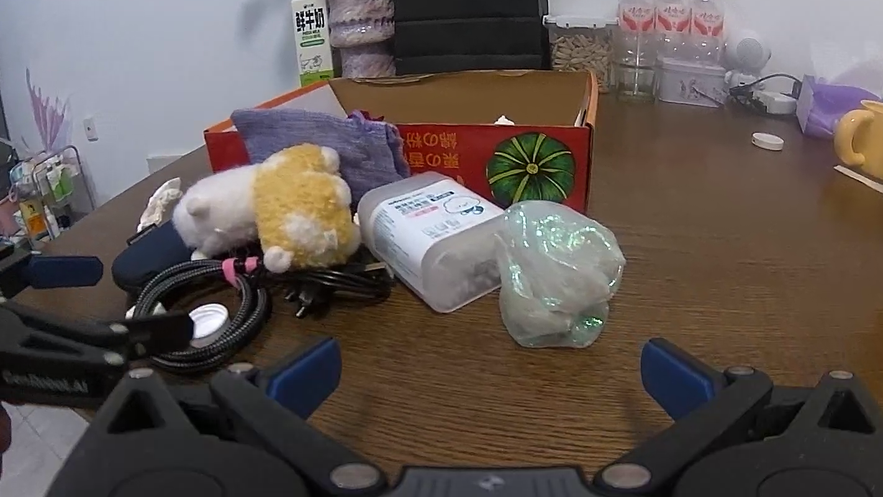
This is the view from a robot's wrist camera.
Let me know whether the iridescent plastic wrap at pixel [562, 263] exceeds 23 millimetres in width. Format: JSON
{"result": true}
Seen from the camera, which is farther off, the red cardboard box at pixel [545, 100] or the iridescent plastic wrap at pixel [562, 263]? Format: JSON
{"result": "red cardboard box"}
